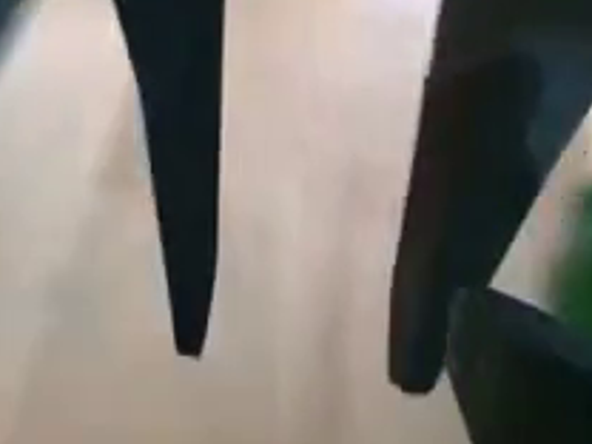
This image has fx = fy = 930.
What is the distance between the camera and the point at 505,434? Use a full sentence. The distance from the camera to the point at 505,434 comes out to 10.3 centimetres.
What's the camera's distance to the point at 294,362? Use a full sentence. The point at 294,362 appears at a camera distance of 22.2 centimetres.
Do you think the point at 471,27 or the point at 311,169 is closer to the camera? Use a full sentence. Looking at the point at 471,27 and the point at 311,169, the camera sits closer to the point at 471,27.
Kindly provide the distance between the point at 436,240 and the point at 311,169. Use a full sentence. The straight-line distance between the point at 436,240 and the point at 311,169 is 13.1 centimetres.
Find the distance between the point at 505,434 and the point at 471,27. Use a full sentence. The straight-line distance between the point at 505,434 and the point at 471,27 is 6.8 centimetres.
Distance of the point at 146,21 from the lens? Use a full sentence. From where the picture was taken, the point at 146,21 is about 12.6 centimetres away.
